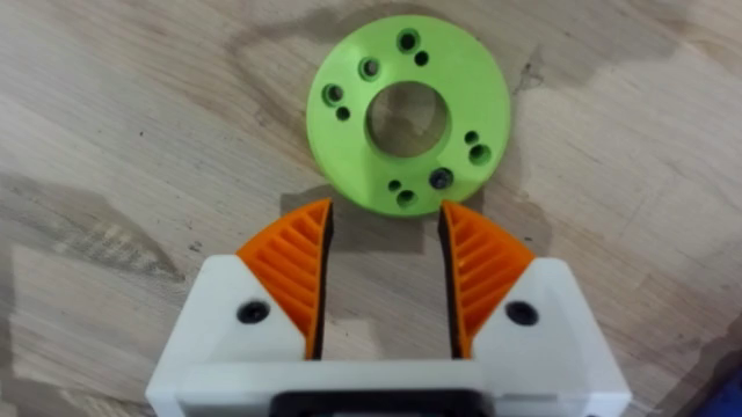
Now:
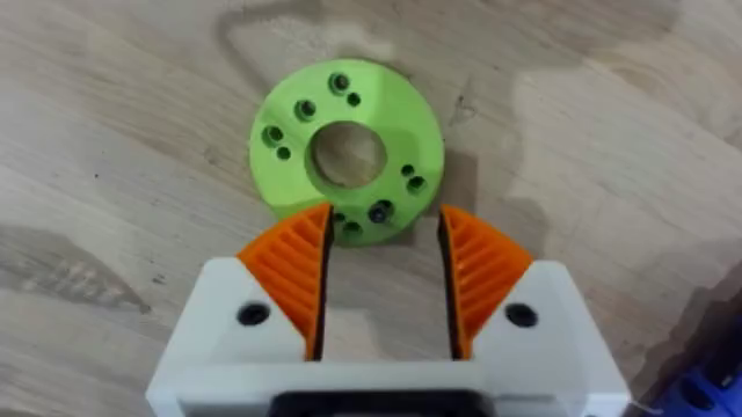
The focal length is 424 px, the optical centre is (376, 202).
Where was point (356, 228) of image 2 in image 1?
[410, 198]
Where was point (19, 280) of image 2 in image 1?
[51, 242]
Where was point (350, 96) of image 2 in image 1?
[418, 55]
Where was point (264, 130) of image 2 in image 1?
[324, 88]
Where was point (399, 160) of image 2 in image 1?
[463, 126]
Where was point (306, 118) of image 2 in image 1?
[370, 77]
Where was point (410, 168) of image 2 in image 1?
[474, 135]
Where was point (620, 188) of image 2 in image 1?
[688, 169]
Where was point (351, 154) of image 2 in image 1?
[408, 121]
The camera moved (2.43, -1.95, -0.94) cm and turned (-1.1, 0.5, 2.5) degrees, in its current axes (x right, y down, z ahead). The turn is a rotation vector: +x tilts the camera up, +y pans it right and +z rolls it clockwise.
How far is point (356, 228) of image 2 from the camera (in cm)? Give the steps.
In image 1: (410, 198)
Lens distortion: small
Corrected for the turn = (410, 198) rotated by (1.1, -0.5, -2.5) degrees = (406, 188)
Disparity in x = 406 - 356 = 50 px
Pixels from centre = 406 - 376 = 30 px
Depth = (focal length × move right - pixels from centre × move ahead) / disparity = (424 × 2.43 - 30 × (-0.94)) / 50 = (1030.32 - (-28.2)) / 50 = 1058.52 / 50 = 21.2 cm
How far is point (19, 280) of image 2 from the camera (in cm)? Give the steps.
In image 1: (51, 242)
Lens distortion: small
Corrected for the turn = (51, 242) rotated by (1.1, -0.5, -2.5) degrees = (48, 248)
Disparity in y = 248 - 280 = -32 px
Pixels from centre = 248 - 202 = 46 px
Depth = (focal length × move down - pixels from centre × move ahead) / disparity = (424 × (-1.95) - 46 × (-0.94)) / (-32) = (-826.8 - (-43.24)) / (-32) = -783.56 / (-32) = 24.5 cm
